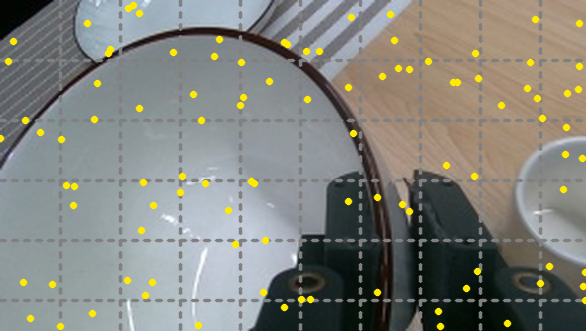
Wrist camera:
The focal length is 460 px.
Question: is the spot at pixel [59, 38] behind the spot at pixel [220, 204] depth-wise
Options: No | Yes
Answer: Yes

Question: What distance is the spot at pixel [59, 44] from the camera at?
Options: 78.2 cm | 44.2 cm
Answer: 44.2 cm

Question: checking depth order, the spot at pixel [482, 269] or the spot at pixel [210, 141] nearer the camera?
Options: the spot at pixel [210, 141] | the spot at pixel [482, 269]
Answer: the spot at pixel [482, 269]

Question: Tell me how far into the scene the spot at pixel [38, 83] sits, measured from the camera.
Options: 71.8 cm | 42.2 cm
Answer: 42.2 cm

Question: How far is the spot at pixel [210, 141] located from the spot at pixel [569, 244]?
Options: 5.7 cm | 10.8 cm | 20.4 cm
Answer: 20.4 cm

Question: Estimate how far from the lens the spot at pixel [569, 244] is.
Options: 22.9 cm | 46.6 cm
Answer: 22.9 cm

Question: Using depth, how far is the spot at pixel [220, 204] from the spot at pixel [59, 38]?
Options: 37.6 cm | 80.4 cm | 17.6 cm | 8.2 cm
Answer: 37.6 cm

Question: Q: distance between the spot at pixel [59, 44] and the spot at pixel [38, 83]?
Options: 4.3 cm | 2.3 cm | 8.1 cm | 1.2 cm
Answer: 4.3 cm

